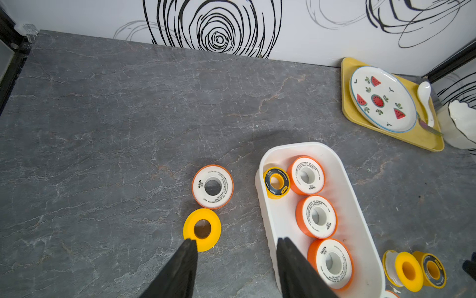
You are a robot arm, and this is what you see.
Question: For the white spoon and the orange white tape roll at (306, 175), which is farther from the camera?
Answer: white spoon

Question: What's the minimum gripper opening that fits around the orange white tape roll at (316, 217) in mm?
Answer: 76

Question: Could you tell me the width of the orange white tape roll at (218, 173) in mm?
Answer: 70

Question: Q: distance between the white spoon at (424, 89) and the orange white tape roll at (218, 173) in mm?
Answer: 678

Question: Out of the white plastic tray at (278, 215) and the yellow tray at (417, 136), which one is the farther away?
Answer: yellow tray

